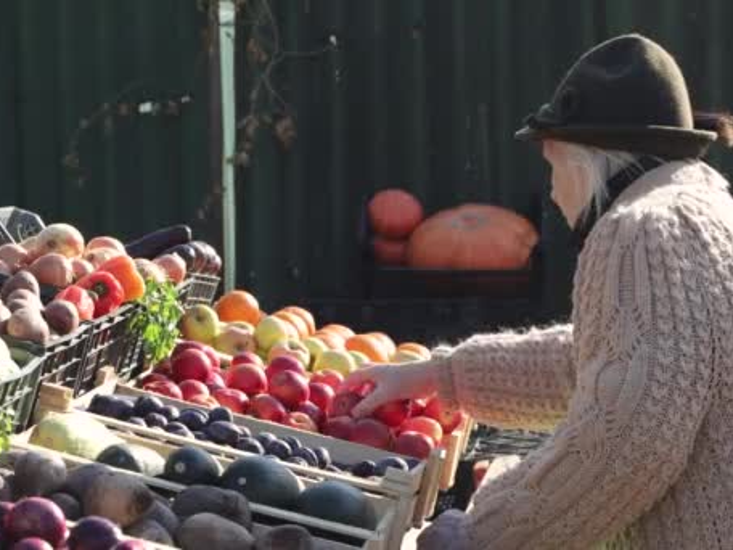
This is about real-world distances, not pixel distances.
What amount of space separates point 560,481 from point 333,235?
5763 mm

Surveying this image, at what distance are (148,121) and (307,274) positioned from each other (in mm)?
1186

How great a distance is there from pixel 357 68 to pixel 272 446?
15.5 ft

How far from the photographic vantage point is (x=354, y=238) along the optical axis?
28.3 ft

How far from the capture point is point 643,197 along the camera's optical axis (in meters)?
3.01

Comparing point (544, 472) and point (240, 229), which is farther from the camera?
point (240, 229)

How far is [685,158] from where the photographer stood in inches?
124

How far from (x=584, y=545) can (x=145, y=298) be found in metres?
2.13

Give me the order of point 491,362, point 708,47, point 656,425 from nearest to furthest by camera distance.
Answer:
point 656,425, point 491,362, point 708,47

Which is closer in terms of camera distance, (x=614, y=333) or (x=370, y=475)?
(x=614, y=333)

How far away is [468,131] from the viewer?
335 inches

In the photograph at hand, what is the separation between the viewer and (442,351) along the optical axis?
398 centimetres

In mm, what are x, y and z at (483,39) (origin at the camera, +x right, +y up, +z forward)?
(605, 1222, 8460)

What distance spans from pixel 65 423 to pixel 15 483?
44 centimetres

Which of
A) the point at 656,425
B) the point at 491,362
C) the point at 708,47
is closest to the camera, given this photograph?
the point at 656,425

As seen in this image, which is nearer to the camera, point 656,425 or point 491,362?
point 656,425

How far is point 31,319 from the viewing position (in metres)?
4.07

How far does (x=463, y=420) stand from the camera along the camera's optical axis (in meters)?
4.77

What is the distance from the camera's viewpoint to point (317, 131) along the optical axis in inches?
339

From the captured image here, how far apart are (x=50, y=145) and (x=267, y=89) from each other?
4.20ft

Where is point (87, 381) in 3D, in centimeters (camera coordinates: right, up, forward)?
(-76, -29, 445)

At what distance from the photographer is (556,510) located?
2961 mm

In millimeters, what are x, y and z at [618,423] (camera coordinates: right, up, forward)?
(438, -259, 2843)
